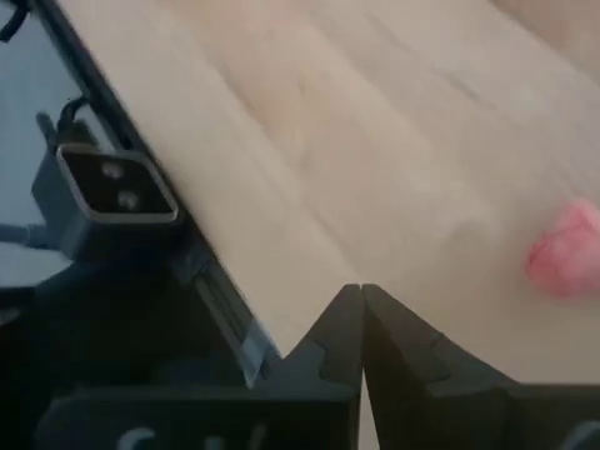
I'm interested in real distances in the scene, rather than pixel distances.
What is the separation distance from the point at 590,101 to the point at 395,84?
2.51 inches

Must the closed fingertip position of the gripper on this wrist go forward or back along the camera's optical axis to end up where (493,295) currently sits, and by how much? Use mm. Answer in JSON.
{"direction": "forward", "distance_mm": 21}

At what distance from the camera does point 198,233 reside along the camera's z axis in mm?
200

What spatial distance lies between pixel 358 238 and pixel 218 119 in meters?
0.093

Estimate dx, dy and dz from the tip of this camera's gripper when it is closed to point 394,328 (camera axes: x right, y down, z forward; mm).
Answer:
(1, 1, -31)

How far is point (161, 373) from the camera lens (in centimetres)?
21.2

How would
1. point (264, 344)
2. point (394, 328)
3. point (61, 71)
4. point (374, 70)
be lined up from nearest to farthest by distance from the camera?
point (394, 328)
point (374, 70)
point (264, 344)
point (61, 71)

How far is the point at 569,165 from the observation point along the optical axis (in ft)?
0.389

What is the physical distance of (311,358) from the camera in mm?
66

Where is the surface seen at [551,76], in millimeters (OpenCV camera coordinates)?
(79, -47, 122)

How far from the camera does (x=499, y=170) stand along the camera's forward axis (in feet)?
0.424

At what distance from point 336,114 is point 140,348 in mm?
160

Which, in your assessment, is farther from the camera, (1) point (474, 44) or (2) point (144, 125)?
(2) point (144, 125)

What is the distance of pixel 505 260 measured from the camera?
127 millimetres

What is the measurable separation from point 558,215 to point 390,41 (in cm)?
8.6

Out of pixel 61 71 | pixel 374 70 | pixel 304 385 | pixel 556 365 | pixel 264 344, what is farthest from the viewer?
pixel 61 71

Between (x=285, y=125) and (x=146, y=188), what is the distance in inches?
2.79

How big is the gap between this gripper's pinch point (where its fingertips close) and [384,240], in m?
0.046

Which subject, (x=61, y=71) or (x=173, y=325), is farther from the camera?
(x=61, y=71)

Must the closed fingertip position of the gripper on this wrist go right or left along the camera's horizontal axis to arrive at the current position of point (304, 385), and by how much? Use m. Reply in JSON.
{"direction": "left", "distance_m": 0.017}

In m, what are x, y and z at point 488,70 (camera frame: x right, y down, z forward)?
(0.063, -0.052, 0.132)

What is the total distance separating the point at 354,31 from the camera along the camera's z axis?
16.0 centimetres

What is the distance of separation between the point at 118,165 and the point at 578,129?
182 mm

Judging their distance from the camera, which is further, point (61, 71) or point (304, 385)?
point (61, 71)

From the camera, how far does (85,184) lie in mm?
170

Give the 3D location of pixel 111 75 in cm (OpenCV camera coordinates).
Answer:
(-10.9, -8.7, 24.4)

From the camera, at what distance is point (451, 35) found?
13.9cm
